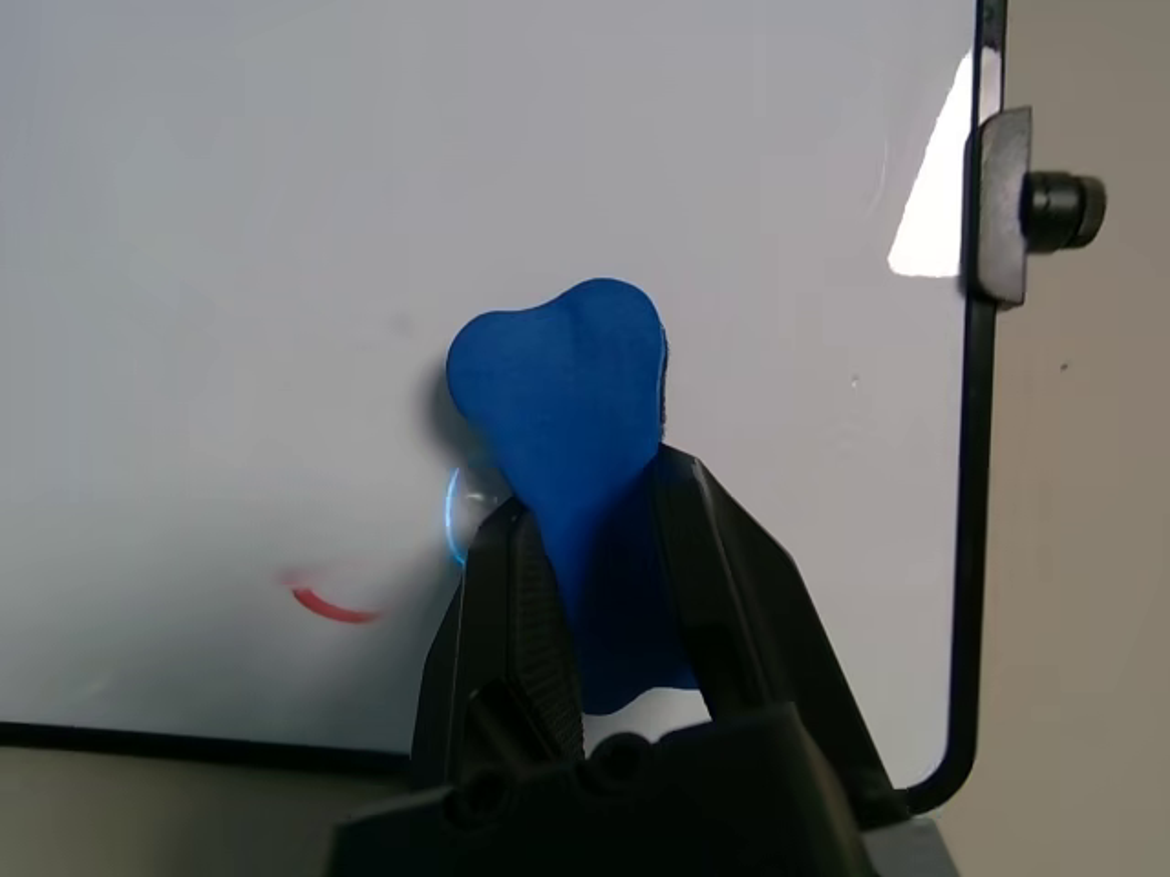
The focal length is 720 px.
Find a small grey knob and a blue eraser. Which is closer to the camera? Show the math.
Small grey knob: at (1061, 205), depth ≈ 15.9 cm
Blue eraser: at (567, 450), depth ≈ 13.2 cm
Comparison: 13.2 < 15.9
Closer to the camera: blue eraser
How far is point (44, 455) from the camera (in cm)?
16.1
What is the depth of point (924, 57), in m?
0.16
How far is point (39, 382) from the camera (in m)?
0.16
